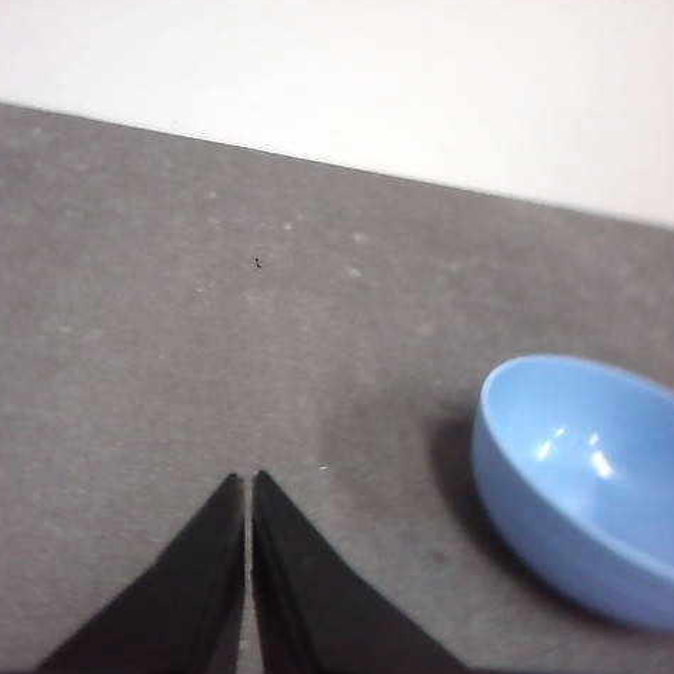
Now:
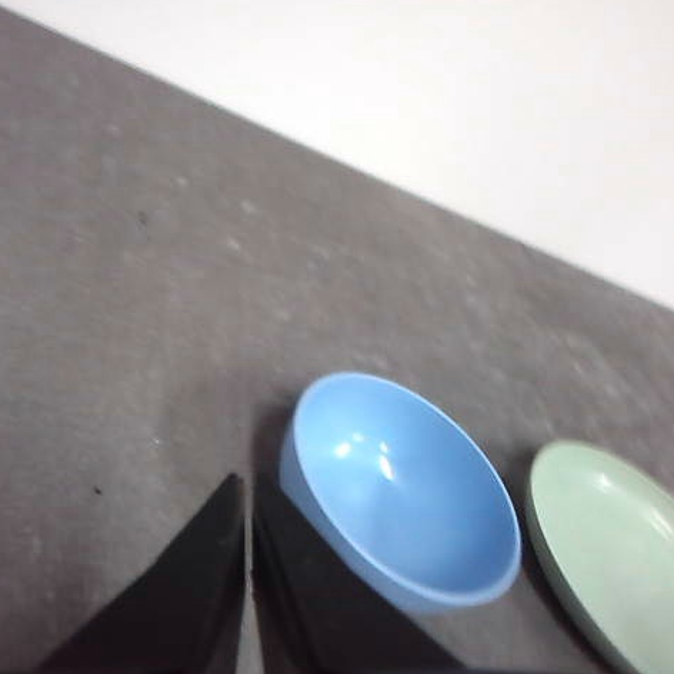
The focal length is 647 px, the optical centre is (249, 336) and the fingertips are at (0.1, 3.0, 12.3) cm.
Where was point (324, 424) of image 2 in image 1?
[519, 417]
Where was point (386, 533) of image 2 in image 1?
[627, 528]
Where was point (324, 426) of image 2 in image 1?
[519, 419]
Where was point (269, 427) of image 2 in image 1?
[444, 441]
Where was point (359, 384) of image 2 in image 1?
[545, 366]
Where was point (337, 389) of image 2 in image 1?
[521, 373]
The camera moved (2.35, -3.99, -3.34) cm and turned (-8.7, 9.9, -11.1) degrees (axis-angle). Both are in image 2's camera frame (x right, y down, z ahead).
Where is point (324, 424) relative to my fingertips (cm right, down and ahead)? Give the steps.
Match in image 1: (519, 417)
Lens distortion: small
Corrected for the turn = (519, 417) rotated by (8.7, -9.9, 11.1) degrees = (384, 354)
Shift in y = 354 - 424 = -70 px
Pixels from centre = 354 - 336 = 18 px
Depth = (focal length · move down - pixels from centre · move ahead) / shift = (647 · (-3.99) - 18 · (-3.34)) / (-70) = (-2581.53 - (-60.12)) / (-70) = -2521.41 / (-70) = 36.0 cm
Right of the camera = (x - centre x) · depth / focal length = (324 - 249) · 36.0 / 647 = 4.2 cm
Down from the camera = (y - centre y) · depth / focal length = (424 - 336) · 36.0 / 647 = 4.9 cm
From the fingertips = (right, down, depth) - fingertips = (4.2, 4.9, 36.0) - (0.1, 3.0, 12.3) = (4.1, 1.9, 23.7) cm
Would the fingertips close on that exact spot? no
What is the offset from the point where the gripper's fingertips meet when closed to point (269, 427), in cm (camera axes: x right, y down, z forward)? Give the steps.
Match in image 1: (444, 441)
Lens distortion: small
Corrected for the turn = (444, 441) rotated by (8.7, -9.9, 11.1) degrees = (312, 364)
Shift in y = 364 - 427 = -63 px
Pixels from centre = 364 - 336 = 28 px
Depth = (focal length · move down - pixels from centre · move ahead) / shift = (647 · (-3.99) - 28 · (-3.34)) / (-63) = (-2581.53 - (-93.52)) / (-63) = -2488.01 / (-63) = 39.5 cm
Right of the camera = (x - centre x) · depth / focal length = (269 - 249) · 39.5 / 647 = 1.2 cm
Down from the camera = (y - centre y) · depth / focal length = (427 - 336) · 39.5 / 647 = 5.6 cm
From the fingertips = (right, down, depth) - fingertips = (1.2, 5.6, 39.5) - (0.1, 3.0, 12.3) = (1.1, 2.6, 27.2) cm
Would the fingertips close on that exact spot? no
